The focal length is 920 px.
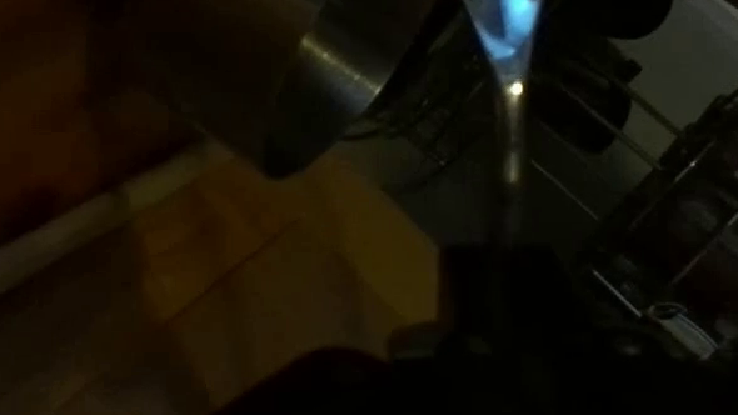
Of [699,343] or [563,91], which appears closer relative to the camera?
[699,343]

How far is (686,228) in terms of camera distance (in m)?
0.434

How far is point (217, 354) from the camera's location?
1.060ft

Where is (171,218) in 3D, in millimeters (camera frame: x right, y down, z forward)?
(-73, 4, 339)

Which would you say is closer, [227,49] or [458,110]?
[227,49]

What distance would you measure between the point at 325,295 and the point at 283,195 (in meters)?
0.046

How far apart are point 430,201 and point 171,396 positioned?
0.296 m

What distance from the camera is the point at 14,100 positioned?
0.705ft

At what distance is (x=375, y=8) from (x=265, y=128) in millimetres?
69

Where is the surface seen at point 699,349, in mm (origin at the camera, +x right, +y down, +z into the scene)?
(160, 69, 453)

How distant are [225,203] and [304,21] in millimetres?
183

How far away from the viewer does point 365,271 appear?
36.9 centimetres

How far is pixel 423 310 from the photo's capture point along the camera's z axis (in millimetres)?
367

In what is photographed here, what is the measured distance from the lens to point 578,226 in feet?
1.828

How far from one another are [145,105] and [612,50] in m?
0.461

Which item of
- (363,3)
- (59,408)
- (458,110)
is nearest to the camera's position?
(363,3)

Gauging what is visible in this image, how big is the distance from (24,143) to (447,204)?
371 mm

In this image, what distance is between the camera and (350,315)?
35.6cm

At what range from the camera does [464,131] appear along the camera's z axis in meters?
0.581

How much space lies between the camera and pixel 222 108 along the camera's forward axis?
0.197m

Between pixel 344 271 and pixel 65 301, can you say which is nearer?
pixel 65 301

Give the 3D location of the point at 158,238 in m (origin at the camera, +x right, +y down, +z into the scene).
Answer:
(-0.077, 0.011, 0.333)

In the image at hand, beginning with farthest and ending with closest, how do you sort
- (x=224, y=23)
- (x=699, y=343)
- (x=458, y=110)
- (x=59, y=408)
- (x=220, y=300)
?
(x=458, y=110) → (x=699, y=343) → (x=220, y=300) → (x=59, y=408) → (x=224, y=23)
